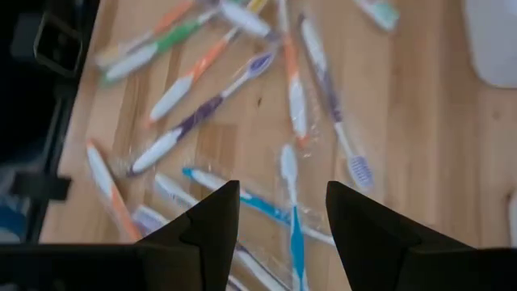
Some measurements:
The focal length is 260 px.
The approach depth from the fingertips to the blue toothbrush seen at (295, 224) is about 0.095 meters.
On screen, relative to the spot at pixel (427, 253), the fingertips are higher.
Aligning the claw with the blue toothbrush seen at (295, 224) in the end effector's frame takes 0.021 meters to the right and 0.088 meters down.
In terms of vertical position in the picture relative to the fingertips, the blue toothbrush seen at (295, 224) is further down.
